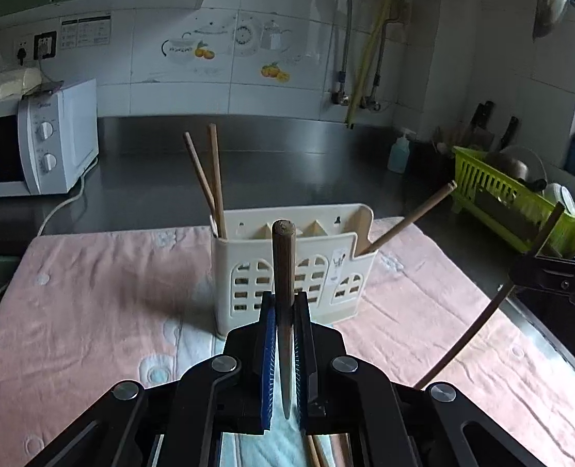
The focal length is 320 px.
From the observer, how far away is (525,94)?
78.8 cm

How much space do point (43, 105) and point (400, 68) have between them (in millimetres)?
1184

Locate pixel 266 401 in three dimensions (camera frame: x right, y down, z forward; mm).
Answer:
(-5, 43, 74)

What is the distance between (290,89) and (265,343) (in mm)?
1064

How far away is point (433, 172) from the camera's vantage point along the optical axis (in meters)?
1.017

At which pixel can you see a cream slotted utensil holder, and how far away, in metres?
[309, 273], 0.344 metres

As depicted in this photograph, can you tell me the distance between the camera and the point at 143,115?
2.959 feet

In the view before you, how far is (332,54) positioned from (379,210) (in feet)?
2.002

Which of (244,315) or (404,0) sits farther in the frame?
(404,0)

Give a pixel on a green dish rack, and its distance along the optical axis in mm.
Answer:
(524, 203), 603 mm

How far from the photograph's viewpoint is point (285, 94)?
1023mm

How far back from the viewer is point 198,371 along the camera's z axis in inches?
3.06

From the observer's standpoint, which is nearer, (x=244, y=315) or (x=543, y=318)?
(x=244, y=315)

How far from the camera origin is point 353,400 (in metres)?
0.070

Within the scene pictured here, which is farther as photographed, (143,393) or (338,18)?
(338,18)

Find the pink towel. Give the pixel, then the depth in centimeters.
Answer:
[88, 316], 34.8 centimeters

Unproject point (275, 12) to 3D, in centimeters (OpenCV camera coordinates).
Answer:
(-3.7, -71.8, 85.5)

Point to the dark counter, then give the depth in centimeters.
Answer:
(283,156), 106.7 centimeters

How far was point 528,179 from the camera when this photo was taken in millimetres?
704

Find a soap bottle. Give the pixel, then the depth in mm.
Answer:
(399, 152), 1063 mm

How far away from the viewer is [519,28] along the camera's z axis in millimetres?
724

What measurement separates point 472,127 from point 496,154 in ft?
1.146

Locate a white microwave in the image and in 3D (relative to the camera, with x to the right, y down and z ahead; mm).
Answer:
(20, 145), at (-594, -188, 502)
